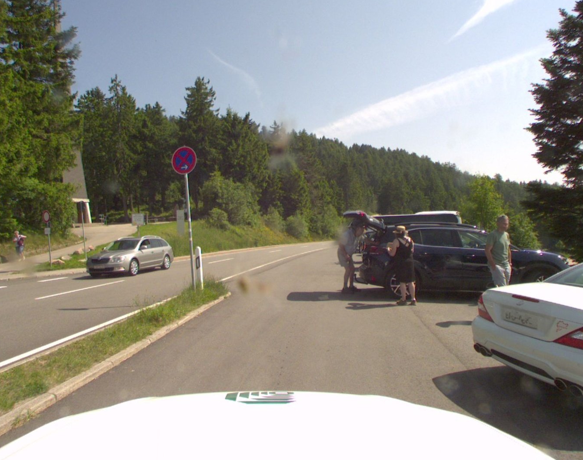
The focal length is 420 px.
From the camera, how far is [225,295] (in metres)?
9.47

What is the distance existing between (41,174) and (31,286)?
58.3 feet

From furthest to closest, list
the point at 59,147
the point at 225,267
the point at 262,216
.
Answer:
the point at 262,216
the point at 59,147
the point at 225,267

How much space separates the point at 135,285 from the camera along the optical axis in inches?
471

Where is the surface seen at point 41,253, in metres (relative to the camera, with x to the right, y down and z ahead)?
(-16.22, 1.48, 25.67)

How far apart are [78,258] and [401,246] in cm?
1953

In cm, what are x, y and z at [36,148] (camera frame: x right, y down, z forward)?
(-1590, -495, 2471)

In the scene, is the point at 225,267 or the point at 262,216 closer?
the point at 225,267

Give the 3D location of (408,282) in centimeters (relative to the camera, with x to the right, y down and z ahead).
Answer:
(231, 107, 885)

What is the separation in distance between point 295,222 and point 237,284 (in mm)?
61321

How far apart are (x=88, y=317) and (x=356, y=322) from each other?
188 inches

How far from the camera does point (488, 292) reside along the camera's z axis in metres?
4.52

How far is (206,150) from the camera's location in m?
64.8

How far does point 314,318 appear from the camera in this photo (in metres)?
7.39

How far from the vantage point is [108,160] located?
2386 inches

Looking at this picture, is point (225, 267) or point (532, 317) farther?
point (225, 267)

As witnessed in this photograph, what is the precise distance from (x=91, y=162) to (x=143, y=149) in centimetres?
818

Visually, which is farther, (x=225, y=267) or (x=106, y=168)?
(x=106, y=168)

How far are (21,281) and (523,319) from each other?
1689 centimetres

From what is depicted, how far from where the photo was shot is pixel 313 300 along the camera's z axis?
359 inches

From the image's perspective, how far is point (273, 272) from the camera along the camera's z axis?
15.0 meters

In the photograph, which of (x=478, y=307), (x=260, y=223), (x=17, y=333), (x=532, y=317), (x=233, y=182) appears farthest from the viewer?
(x=260, y=223)

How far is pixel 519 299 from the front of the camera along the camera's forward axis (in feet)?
13.3
